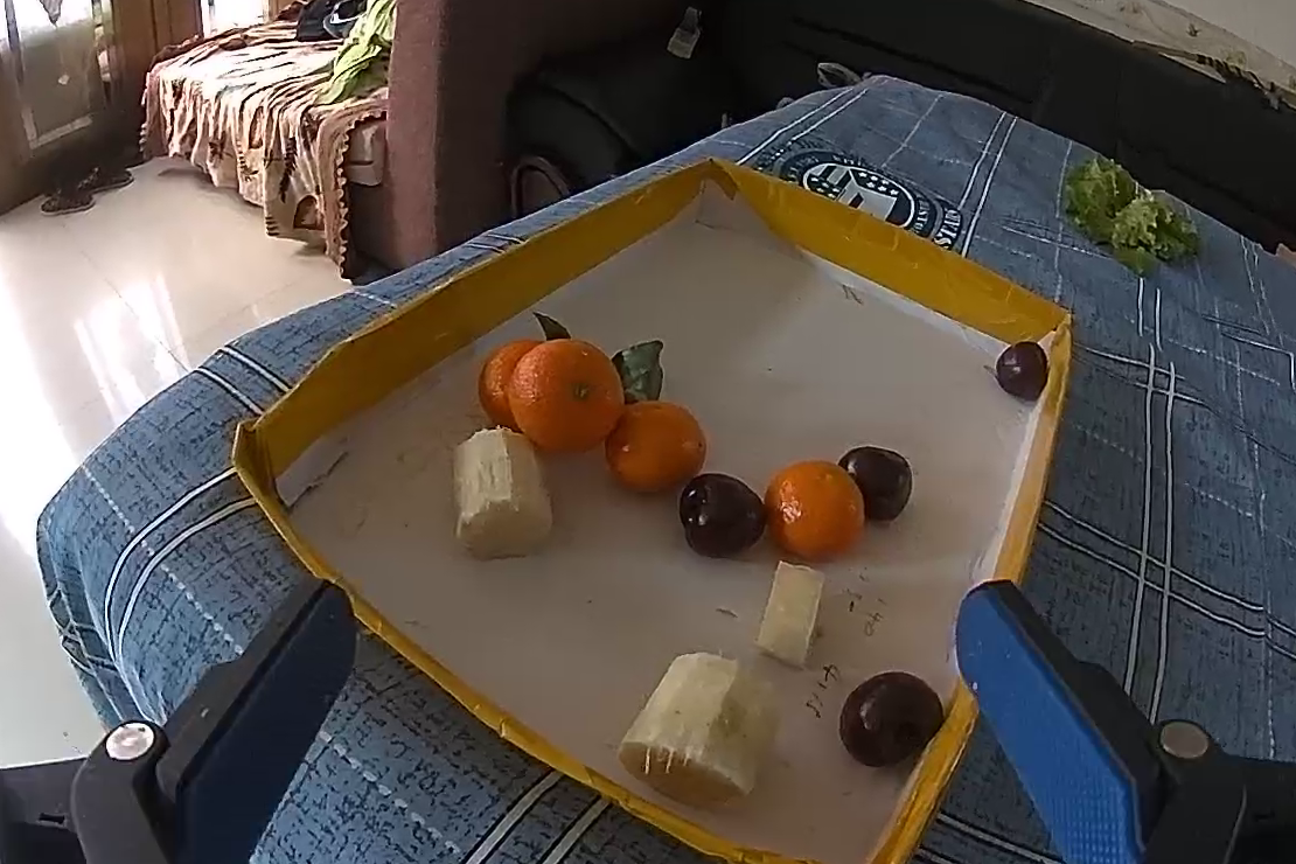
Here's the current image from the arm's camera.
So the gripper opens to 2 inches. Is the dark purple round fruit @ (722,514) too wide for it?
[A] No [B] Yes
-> [A] No
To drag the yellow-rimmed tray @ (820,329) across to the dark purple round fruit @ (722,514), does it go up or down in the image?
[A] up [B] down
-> [B] down
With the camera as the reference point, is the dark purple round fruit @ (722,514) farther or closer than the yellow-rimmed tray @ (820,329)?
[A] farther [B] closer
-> [B] closer
